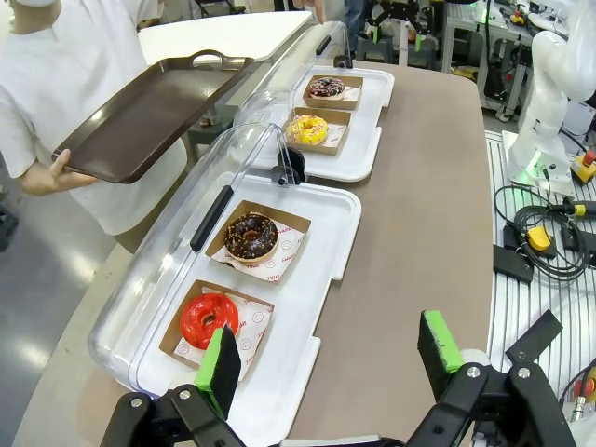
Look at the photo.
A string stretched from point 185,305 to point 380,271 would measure 12.5 inches.
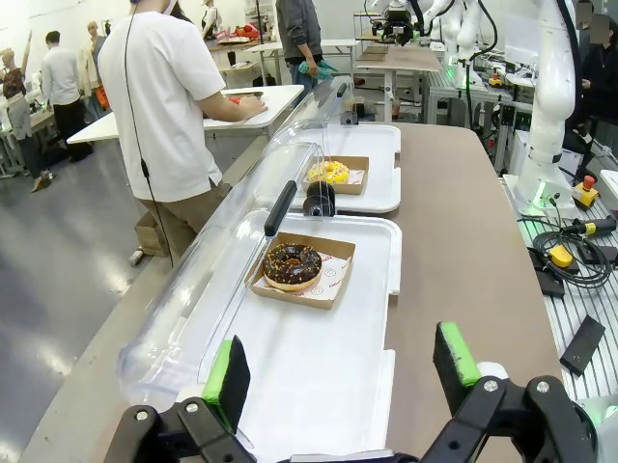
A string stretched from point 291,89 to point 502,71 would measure 69.5 inches.
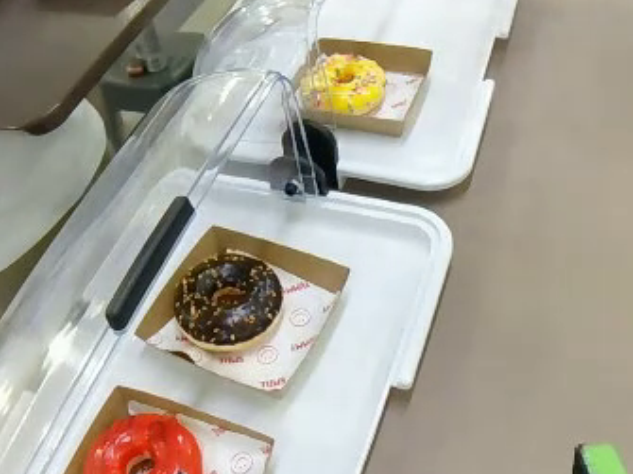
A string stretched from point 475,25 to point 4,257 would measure 25.8 inches.
